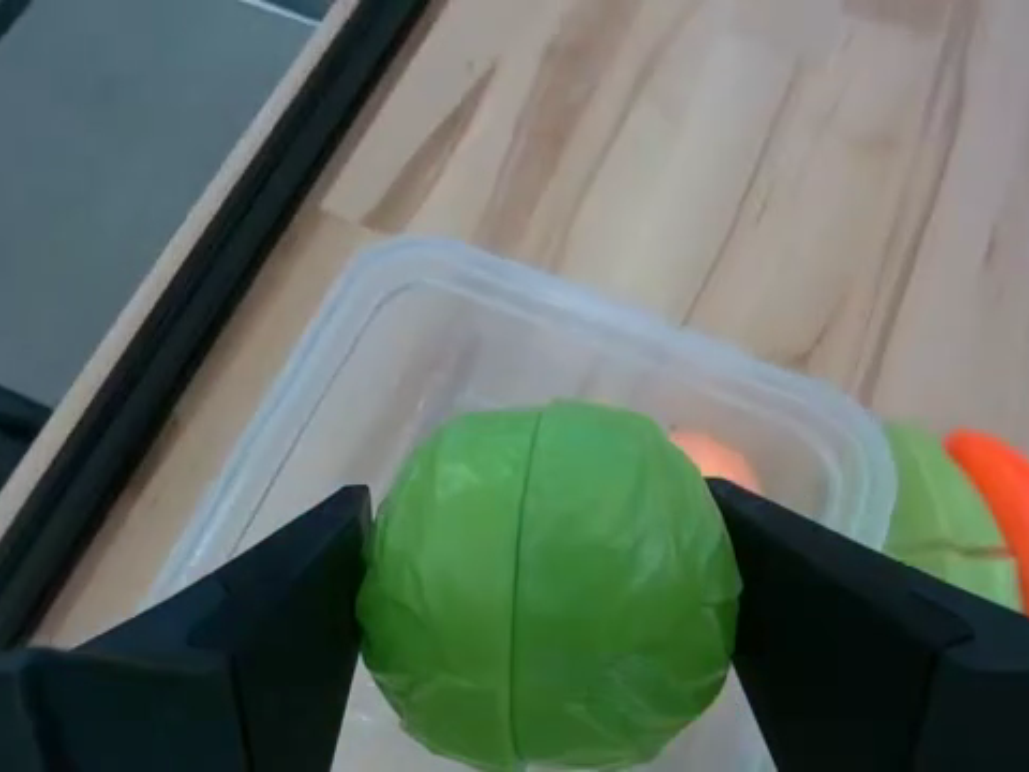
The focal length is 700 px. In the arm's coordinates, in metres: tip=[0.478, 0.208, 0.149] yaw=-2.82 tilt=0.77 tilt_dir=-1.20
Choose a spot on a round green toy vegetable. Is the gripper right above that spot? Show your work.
Round green toy vegetable: at (549, 580)
Where the gripper would land: (531, 514)
Gap right in the picture ≈ 0.001 m
Gap up in the picture ≈ -0.015 m
Picture right, in the arm's axes = (cos(yaw), sin(yaw)) = (cos(-2.82), sin(-2.82)) = (-0.949, -0.316)
Picture up, in the arm's axes = (-sin(yaw), cos(yaw)) = (0.316, -0.949)
Move = gap right · picture right + gap up · picture up = 0.001 · (-0.949, -0.316) + (-0.015) · (0.316, -0.949) = (-0.006, 0.014) m
Goal = tip + move = (0.478, 0.208) + (-0.006, 0.014) = (0.472, 0.222) m
Length of the move = √((-0.006)² + 0.014²) = 0.015 m
Lined up (within 0.02 m)? 0.015 < 0.02, so yes
